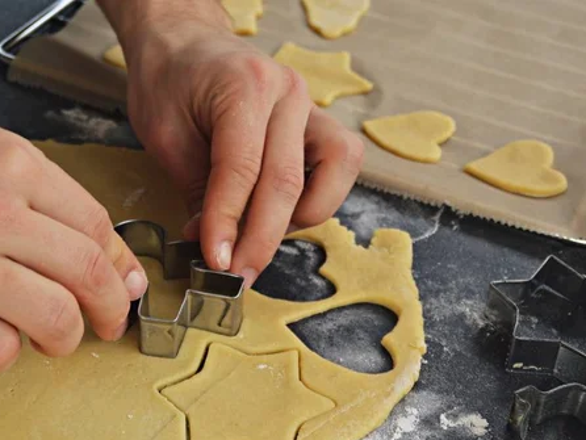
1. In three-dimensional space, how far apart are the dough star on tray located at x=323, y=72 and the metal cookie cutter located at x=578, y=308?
20.2 centimetres
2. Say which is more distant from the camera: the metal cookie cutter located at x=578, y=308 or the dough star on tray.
the dough star on tray
